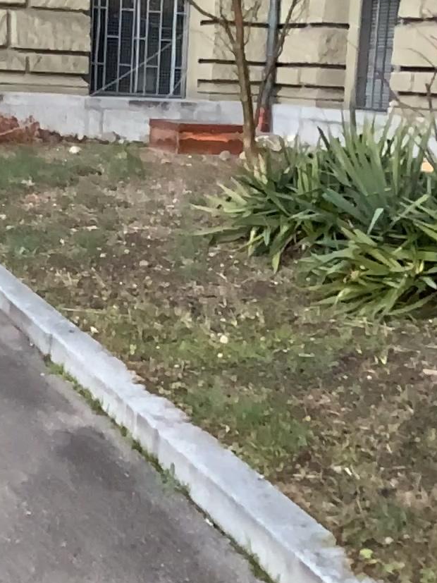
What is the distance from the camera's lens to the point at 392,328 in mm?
4821

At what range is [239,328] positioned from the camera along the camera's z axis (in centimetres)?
479

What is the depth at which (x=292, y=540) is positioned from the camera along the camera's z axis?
2.86 m

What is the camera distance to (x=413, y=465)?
3276mm

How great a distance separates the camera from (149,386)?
4.08 meters

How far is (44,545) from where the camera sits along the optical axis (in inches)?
118
